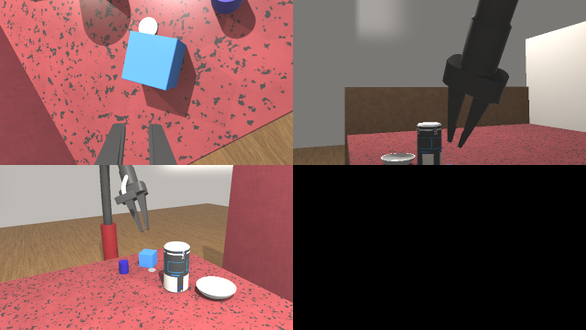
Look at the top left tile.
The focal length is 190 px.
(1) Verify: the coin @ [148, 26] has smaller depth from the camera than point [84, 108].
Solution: yes
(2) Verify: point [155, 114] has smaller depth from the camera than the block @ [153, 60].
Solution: no
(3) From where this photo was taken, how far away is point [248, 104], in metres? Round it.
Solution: It's about 0.19 m away.
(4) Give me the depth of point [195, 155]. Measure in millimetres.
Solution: I'd estimate 211 mm.
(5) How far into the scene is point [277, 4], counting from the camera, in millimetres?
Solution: It's 174 mm away.
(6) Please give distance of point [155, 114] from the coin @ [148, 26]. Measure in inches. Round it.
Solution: Close to 4 in.
